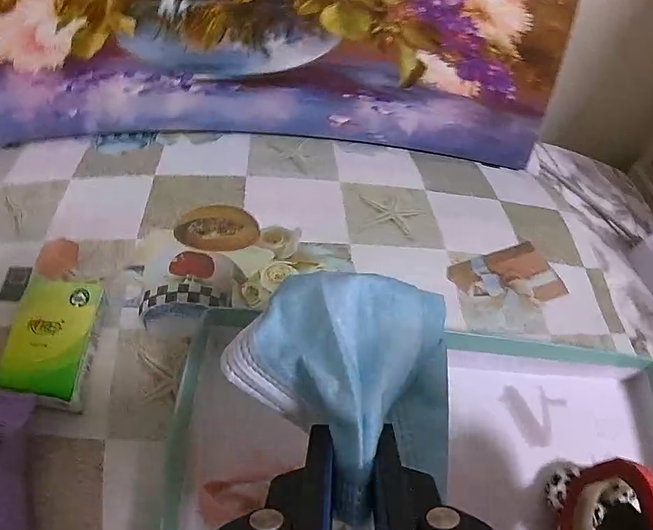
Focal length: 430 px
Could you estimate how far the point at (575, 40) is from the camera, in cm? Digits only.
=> 36.6
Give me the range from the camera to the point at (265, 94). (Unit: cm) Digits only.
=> 31.5
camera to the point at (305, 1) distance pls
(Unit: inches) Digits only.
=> 10.9
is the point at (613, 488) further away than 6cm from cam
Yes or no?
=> Yes.
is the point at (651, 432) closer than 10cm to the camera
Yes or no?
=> No.
